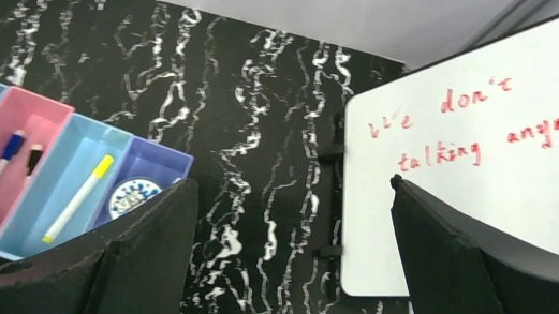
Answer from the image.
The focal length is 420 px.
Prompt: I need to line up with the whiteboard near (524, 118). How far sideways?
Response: Roughly 248 millimeters to the right.

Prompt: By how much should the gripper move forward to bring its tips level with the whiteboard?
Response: Around 220 millimeters forward.

